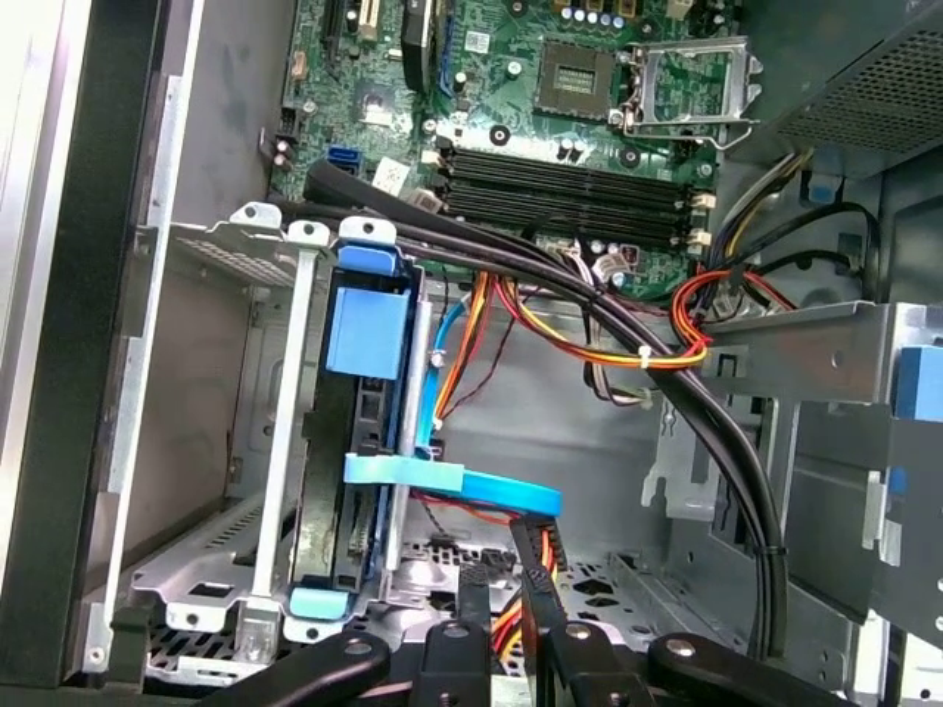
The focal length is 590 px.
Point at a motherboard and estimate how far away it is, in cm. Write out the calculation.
Location: (516, 117)
Opposite edges: (286, 82), (716, 154)
Size in the image = √((716 - 286)² + (154 - 82)²) = 436 px
Real size ≈ 24.4 cm
Distance from the camera = focal length × real size / size in the image = 590 × 24.4 / 436 = 33.0 cm
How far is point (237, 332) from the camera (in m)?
0.31
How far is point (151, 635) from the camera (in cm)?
16.7
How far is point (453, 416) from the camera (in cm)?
33.8
